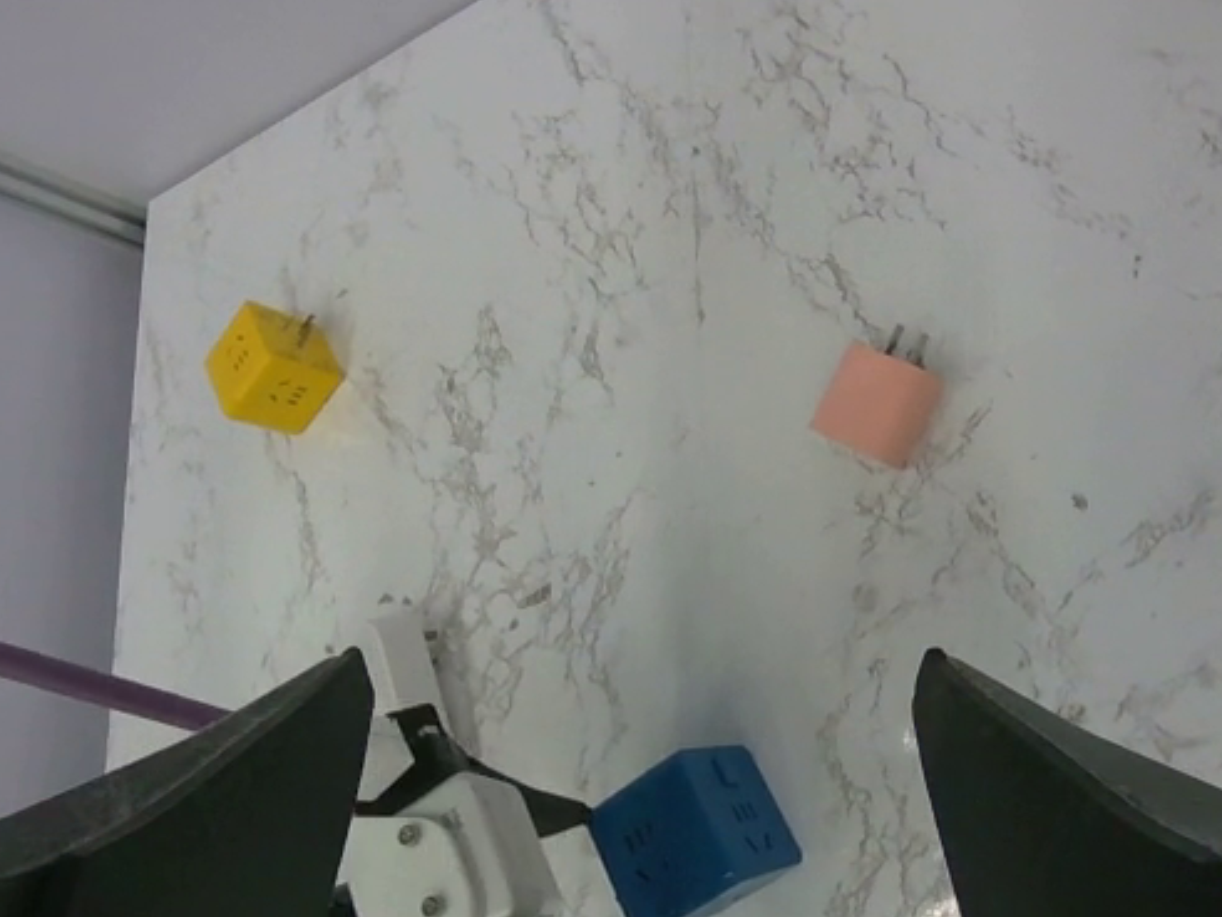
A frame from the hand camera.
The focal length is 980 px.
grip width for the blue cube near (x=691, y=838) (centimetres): 8
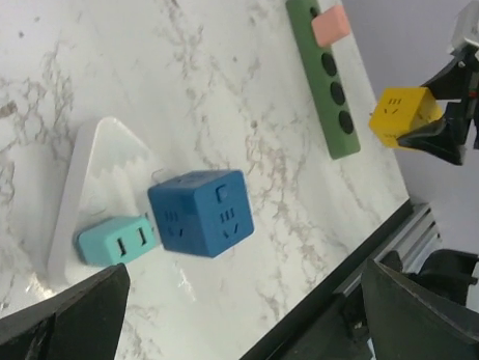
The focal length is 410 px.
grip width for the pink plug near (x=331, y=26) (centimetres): 5
